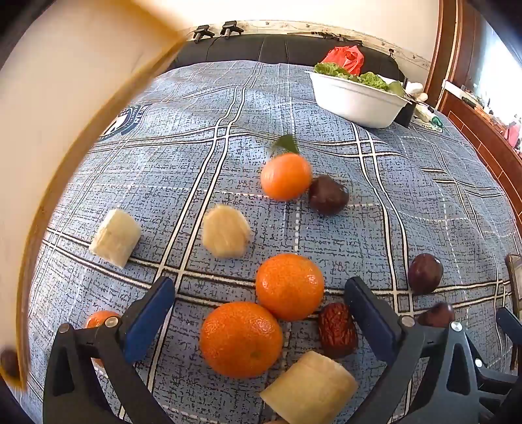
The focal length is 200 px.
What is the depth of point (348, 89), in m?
0.169
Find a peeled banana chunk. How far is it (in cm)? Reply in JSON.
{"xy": [310, 388], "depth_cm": 5.3}
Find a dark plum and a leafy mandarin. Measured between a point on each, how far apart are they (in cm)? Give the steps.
Dark plum: at (328, 194), depth ≈ 13.2 cm
Leafy mandarin: at (286, 176), depth ≈ 12.8 cm
Gap in the image plane ≈ 3.2 cm
Depth gap = 13.2 − 12.8 = 0.4 cm
Total distance = √(gap in the image plane² + depth gap²) = √(3.2² + 0.4²) = 3.2 cm
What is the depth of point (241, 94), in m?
0.262
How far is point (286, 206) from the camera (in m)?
0.149
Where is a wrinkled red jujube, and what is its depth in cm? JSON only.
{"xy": [337, 329], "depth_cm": 8.3}
